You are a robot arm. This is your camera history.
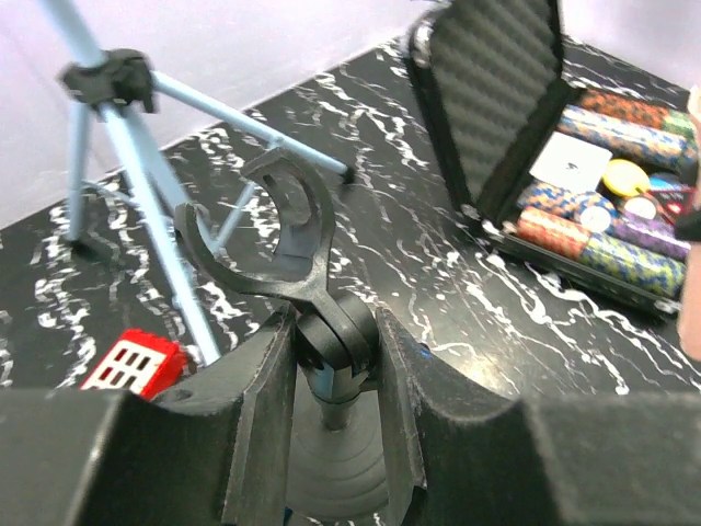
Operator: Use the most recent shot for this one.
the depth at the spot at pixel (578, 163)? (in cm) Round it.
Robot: 51 centimeters
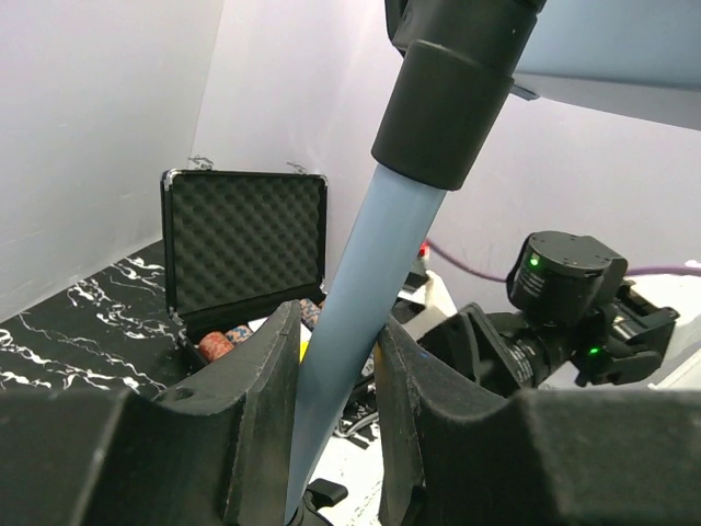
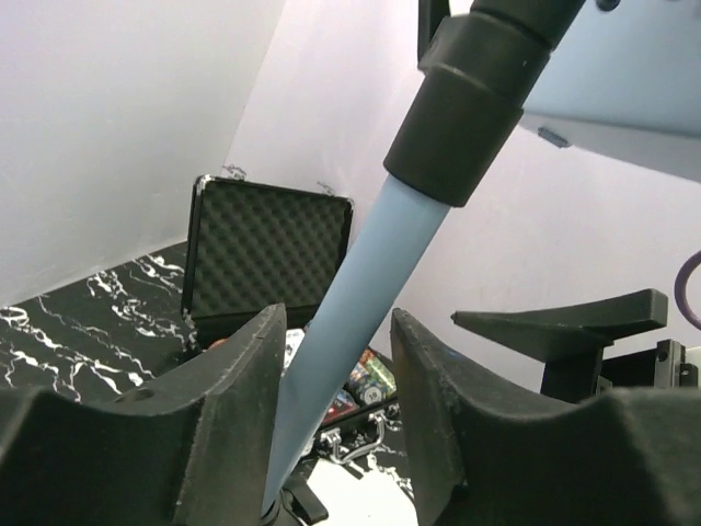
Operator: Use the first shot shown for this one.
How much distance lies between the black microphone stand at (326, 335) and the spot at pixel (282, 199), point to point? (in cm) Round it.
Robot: 5 centimeters
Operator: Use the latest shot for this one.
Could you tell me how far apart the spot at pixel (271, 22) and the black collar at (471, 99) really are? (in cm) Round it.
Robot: 75 centimeters
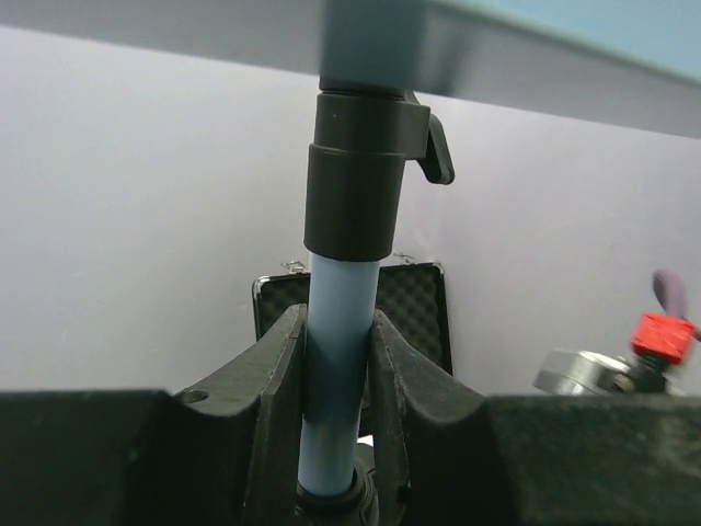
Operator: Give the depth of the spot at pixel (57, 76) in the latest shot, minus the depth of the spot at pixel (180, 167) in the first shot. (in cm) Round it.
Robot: -21 centimeters
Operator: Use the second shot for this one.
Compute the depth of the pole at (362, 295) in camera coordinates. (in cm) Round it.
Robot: 12 centimeters
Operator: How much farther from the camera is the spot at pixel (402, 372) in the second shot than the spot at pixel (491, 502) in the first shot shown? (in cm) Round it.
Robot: 5 centimeters
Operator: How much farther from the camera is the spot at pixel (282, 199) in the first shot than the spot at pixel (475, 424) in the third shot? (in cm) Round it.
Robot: 8 centimeters
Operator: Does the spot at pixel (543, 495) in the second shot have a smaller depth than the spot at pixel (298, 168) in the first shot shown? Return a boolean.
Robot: true
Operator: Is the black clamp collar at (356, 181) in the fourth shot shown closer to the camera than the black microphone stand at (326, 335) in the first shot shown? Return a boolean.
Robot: true
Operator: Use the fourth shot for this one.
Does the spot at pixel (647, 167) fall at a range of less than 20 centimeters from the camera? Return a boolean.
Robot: false
